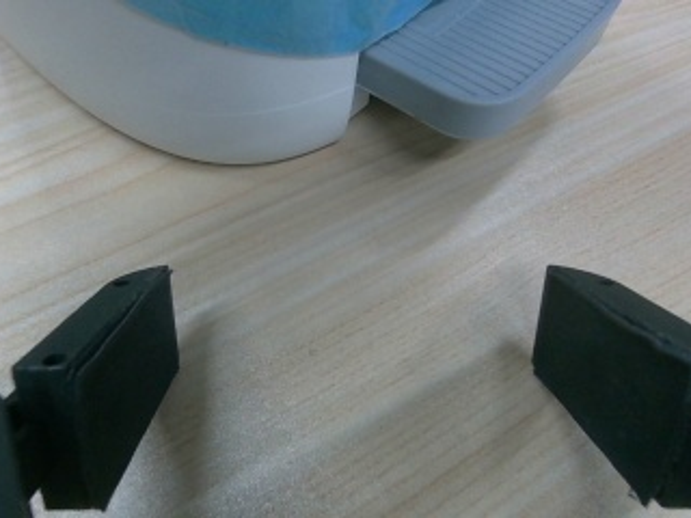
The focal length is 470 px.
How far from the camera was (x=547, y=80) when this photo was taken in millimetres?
113

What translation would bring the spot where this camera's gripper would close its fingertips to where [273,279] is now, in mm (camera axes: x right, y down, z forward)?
(-21, -2, 3)

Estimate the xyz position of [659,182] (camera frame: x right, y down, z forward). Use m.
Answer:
(0.092, -0.023, 0.142)

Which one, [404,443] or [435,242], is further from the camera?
[435,242]

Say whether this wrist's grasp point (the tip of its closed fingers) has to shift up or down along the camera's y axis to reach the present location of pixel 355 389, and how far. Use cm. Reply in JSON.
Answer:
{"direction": "down", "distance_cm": 2.2}

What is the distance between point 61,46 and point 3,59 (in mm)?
59

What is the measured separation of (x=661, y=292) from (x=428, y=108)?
7.7cm

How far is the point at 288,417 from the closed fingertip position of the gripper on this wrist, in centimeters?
3.4

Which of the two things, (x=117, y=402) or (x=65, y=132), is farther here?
(x=65, y=132)

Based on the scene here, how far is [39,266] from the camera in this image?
11.4 centimetres

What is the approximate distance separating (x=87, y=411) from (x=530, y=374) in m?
0.092

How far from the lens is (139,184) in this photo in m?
0.128

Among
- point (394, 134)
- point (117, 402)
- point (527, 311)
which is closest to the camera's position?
point (117, 402)

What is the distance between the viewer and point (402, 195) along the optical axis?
133mm

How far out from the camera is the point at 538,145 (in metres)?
0.146

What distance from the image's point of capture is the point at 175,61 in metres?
0.102

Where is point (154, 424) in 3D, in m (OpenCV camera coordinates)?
(-0.041, 0.035, 0.098)

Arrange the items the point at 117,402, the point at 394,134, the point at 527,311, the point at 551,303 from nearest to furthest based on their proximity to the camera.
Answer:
the point at 117,402
the point at 551,303
the point at 527,311
the point at 394,134

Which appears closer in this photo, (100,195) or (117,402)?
(117,402)

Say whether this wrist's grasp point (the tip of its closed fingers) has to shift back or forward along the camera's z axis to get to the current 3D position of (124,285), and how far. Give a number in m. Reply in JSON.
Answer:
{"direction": "back", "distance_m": 0.035}

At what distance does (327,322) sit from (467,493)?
0.153ft

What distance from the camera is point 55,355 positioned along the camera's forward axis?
0.060m

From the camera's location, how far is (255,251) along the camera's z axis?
0.120 m

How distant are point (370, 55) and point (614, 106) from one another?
93mm

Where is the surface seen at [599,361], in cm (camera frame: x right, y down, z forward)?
(4.1, 1.6, 7.7)

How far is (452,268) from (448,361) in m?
0.025

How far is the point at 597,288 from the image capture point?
0.082 metres
